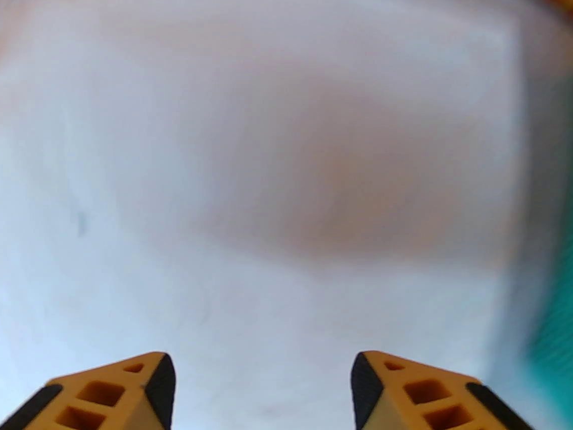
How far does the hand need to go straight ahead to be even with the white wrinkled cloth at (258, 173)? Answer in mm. ~125 mm.
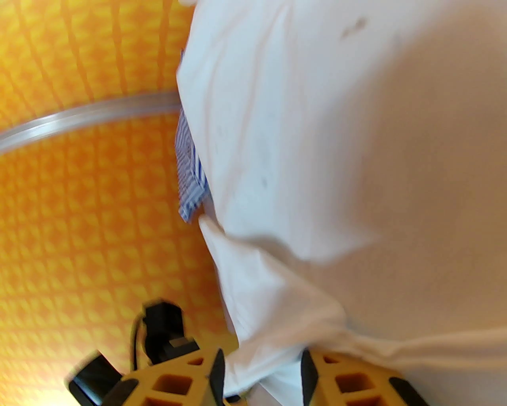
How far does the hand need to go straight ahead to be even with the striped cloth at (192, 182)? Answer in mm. ~279 mm.
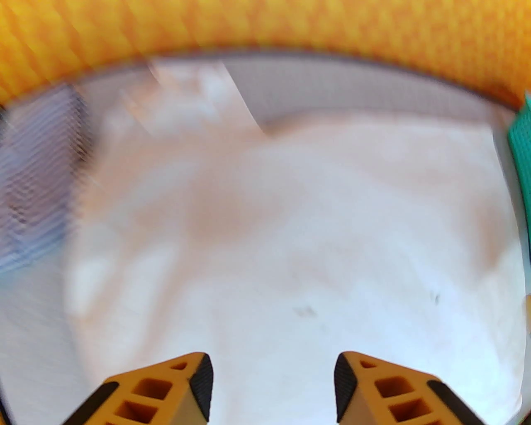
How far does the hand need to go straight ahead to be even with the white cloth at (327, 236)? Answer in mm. ~160 mm.
